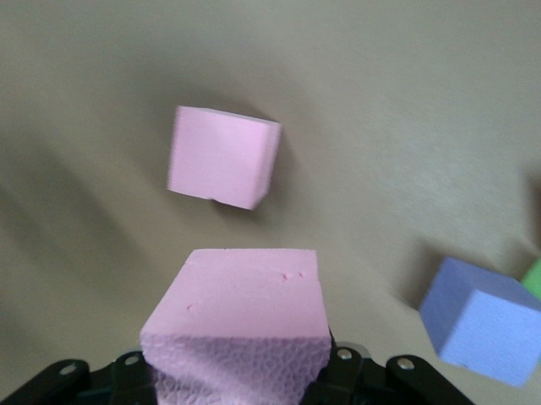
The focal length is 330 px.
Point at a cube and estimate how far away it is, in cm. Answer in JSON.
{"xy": [482, 318], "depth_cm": 22.1}
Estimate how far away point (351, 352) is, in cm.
11.3
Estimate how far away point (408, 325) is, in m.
0.29
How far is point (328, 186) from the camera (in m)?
0.27
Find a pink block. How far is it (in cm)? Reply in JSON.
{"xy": [224, 151], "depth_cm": 22.0}
